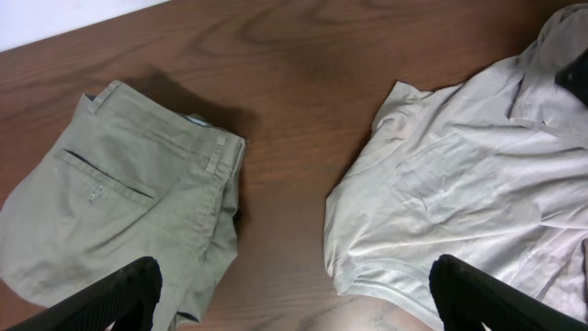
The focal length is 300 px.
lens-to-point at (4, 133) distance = 20.2 inches.
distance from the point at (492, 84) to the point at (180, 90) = 18.8 inches.
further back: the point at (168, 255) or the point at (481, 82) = The point at (481, 82).
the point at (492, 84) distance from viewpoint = 16.9 inches.
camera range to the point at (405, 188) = 16.7 inches.
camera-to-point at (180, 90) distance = 19.2 inches.
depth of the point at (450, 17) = 17.8 inches.
